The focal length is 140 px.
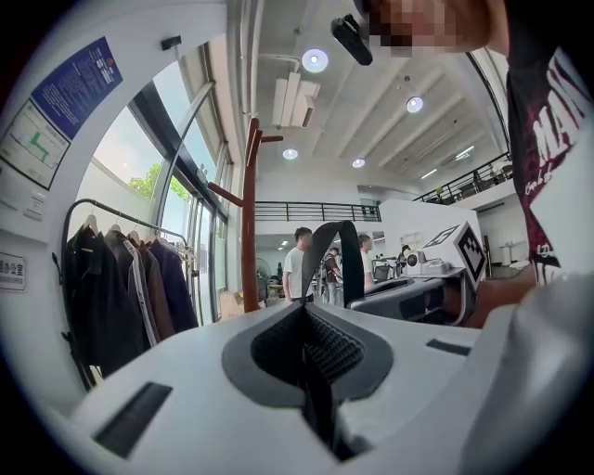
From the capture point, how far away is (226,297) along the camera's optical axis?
2.449m

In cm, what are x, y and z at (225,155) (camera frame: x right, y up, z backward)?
(-202.8, 222.1, -329.8)

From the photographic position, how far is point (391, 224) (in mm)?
5433

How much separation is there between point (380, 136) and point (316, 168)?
9.590 ft

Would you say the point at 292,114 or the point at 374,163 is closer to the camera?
the point at 292,114

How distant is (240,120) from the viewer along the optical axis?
2.774 meters

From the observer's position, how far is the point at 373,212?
19.538 feet

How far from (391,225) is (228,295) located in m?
6.345

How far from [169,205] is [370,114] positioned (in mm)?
5947

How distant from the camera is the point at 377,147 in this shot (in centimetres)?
504.5

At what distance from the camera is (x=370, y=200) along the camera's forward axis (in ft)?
19.774

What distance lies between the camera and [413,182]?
261.68 inches

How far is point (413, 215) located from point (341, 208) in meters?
2.944

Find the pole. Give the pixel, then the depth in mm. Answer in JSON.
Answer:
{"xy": [250, 214], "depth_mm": 298}

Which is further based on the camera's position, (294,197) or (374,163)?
(374,163)

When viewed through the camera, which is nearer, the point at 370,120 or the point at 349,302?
the point at 349,302

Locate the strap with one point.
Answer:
[339,248]

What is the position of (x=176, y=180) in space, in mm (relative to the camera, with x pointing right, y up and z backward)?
(-1554, 707, -1386)

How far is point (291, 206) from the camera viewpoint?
529.1 cm
